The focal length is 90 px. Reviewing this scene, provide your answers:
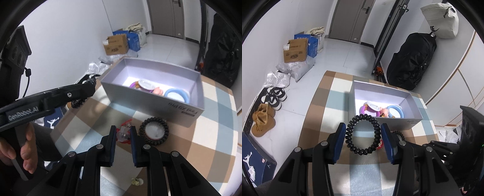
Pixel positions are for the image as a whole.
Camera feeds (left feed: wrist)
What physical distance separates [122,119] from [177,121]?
104mm

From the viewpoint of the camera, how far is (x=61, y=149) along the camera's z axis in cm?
16.2

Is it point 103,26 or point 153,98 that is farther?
point 103,26

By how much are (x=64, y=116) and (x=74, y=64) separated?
0.84 meters

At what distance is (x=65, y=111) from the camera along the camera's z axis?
30.04 inches

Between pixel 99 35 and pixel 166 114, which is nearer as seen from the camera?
pixel 166 114

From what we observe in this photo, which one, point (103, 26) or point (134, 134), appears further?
point (103, 26)

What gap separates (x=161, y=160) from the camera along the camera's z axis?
6.1 cm

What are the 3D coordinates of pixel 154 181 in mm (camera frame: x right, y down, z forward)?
(18, 45, 39)

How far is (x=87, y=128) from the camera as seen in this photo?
0.603 feet

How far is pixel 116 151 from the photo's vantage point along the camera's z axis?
0.15 m

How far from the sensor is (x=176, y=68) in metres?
0.16

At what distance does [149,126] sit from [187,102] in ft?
0.32

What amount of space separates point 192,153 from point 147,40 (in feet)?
6.50

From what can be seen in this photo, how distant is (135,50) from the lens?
1.18m

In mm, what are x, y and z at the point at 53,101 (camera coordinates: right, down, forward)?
(-54, -3, 58)

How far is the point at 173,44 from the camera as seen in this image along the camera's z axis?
1272mm
